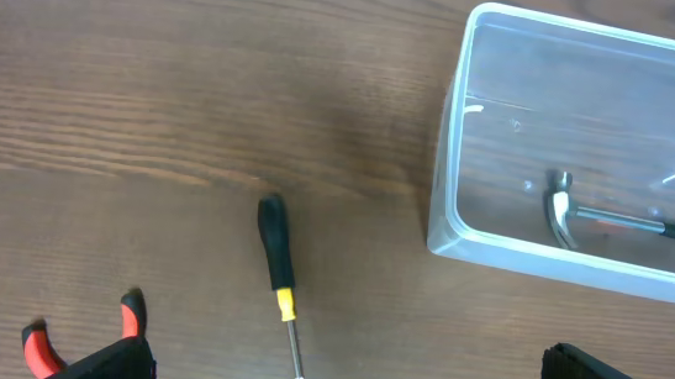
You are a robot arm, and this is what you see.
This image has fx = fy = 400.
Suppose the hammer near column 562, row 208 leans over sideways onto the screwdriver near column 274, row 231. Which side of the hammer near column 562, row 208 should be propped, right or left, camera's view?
left
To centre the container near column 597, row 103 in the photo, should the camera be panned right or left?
right
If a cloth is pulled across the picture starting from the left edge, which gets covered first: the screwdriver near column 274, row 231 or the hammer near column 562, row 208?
the screwdriver
